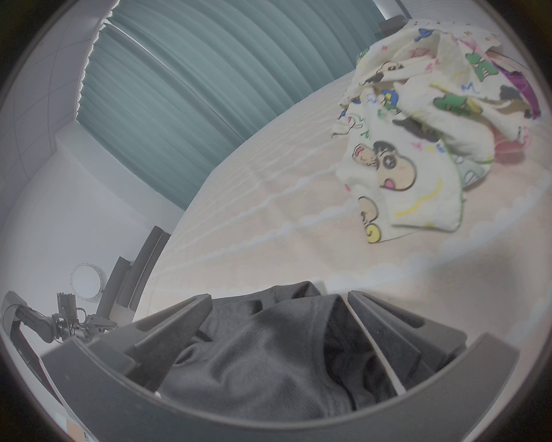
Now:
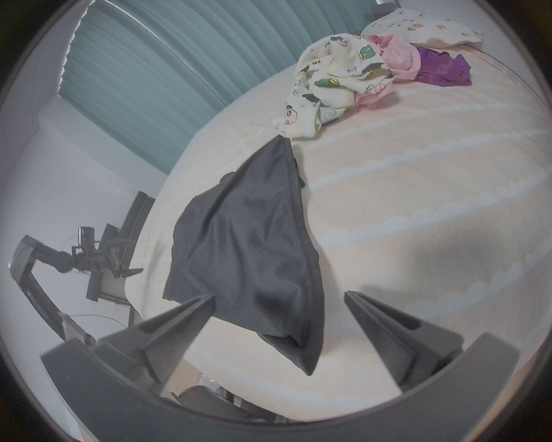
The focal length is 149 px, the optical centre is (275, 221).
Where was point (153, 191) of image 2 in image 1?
[168, 227]
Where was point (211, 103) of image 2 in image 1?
[229, 138]
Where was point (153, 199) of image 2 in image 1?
[167, 236]
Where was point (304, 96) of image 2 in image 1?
[397, 124]
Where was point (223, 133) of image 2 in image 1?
[239, 176]
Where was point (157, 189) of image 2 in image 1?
[174, 224]
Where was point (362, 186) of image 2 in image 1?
out of view
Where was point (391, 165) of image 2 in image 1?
out of view
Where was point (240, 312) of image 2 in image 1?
out of view
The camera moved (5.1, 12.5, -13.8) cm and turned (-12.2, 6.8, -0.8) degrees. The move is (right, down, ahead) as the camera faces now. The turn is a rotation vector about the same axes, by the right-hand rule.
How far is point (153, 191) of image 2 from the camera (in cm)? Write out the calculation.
Match in image 1: (168, 227)
Lens distortion: too large to triangulate
Depth ~ 188.4 cm
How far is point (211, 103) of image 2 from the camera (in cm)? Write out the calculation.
Match in image 1: (229, 138)
Lens distortion: too large to triangulate
Depth ~ 121.4 cm
